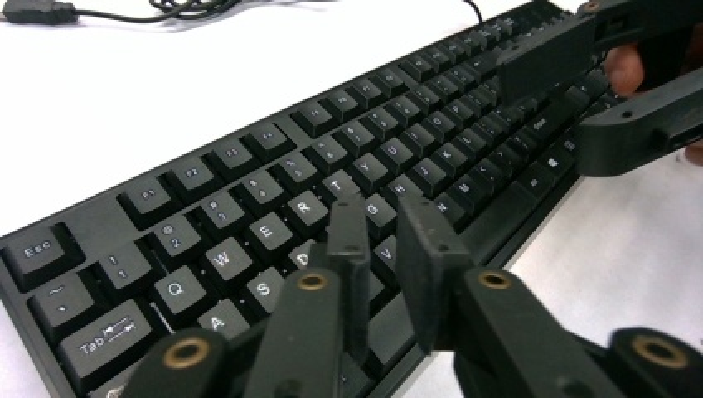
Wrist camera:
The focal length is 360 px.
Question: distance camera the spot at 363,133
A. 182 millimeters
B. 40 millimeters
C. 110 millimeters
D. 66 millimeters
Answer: A

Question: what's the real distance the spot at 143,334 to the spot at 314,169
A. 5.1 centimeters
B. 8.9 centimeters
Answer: B

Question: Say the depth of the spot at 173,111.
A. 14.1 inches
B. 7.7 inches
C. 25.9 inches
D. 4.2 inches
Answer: B

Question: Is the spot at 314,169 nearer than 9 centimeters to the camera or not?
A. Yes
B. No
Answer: B

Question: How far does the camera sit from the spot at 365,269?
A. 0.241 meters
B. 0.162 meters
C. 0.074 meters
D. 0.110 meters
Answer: C

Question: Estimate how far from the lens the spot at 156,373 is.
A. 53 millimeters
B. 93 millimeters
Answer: A

